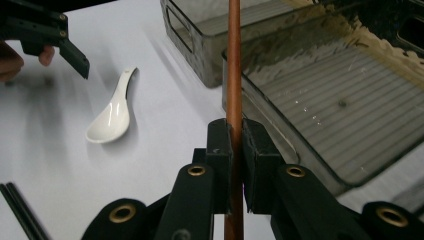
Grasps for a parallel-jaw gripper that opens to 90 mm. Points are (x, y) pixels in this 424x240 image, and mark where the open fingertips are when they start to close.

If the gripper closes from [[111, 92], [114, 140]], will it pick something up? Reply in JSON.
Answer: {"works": false, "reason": "finger_hits_object"}

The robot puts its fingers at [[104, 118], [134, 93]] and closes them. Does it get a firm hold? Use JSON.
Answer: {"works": false, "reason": "finger_hits_object"}

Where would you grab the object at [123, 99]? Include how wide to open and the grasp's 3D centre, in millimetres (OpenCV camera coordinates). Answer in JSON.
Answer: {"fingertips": [[100, 107], [139, 103]], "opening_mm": 47, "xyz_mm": [-112, -18, 265]}

